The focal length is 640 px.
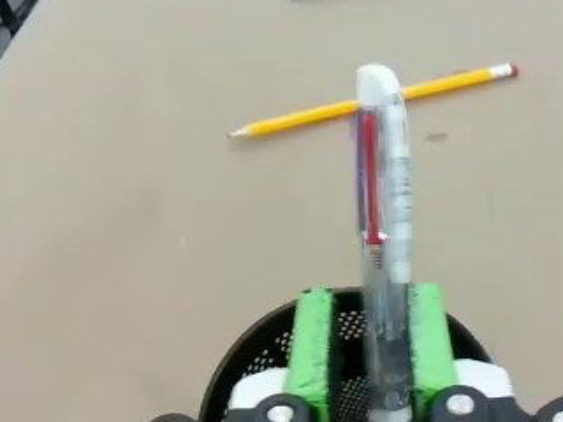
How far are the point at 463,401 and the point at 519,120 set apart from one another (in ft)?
0.911

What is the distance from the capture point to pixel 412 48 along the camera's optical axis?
410 millimetres

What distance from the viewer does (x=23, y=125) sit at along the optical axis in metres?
0.490

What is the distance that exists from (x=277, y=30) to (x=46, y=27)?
0.914 ft

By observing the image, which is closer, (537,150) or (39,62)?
(537,150)

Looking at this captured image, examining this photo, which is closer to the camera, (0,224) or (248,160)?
(248,160)

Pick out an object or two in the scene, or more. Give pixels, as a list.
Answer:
- silver-white pen [380,173]

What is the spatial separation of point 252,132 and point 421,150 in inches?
4.16

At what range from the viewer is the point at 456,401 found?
9.7 cm

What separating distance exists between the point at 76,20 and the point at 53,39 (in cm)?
3.1

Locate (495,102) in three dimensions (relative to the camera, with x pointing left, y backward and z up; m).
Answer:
(-0.124, -0.355, 0.063)

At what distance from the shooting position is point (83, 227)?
1.270ft

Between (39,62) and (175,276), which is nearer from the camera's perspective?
(175,276)

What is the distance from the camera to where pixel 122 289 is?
0.344m

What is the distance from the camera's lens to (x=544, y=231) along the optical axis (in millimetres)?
288

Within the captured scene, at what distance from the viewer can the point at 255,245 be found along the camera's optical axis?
0.337m

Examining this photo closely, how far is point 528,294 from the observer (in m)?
0.270

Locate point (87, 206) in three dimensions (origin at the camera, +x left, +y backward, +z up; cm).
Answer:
(12.5, -39.9, 0.2)
